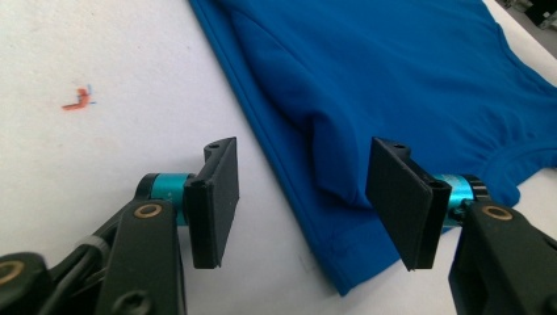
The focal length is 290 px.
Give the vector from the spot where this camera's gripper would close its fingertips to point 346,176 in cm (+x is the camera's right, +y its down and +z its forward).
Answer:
(1.7, 0.6, 0.2)

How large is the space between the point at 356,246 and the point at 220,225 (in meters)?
0.070

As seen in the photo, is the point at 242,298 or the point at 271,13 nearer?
the point at 242,298

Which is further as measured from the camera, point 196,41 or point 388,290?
point 196,41

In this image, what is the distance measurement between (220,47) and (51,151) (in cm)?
8.7

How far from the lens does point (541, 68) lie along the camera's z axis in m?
0.357

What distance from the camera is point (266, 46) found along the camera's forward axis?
14.1cm

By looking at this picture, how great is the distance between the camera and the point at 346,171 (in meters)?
0.114

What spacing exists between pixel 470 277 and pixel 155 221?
7.7cm

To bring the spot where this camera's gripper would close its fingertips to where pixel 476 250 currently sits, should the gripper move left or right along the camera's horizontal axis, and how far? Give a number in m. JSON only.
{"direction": "right", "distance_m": 0.034}

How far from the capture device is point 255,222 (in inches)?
4.50

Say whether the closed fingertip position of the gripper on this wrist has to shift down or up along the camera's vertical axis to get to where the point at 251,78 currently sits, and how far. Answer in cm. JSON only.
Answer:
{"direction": "up", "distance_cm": 4.1}

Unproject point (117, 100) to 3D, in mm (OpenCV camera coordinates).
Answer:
(-63, -23, 112)

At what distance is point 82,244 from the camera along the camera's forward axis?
6.3 cm

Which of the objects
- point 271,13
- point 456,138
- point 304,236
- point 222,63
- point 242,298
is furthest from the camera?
point 456,138

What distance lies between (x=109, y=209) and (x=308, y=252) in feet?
0.244

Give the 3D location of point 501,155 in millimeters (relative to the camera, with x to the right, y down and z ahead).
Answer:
(162, -2, 207)

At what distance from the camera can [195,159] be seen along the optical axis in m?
0.112

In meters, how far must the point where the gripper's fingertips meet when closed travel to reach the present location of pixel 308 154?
0.018

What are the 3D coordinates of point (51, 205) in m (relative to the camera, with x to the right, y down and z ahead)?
(-0.069, 0.014, 0.086)

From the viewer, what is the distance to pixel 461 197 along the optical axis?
78mm

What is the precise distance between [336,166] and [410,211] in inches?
1.62

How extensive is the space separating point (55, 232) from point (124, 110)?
49 mm

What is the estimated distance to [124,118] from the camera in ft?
0.357

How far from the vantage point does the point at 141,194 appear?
0.256ft

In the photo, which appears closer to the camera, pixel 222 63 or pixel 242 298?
pixel 242 298

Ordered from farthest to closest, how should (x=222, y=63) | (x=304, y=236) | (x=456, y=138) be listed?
(x=456, y=138), (x=222, y=63), (x=304, y=236)
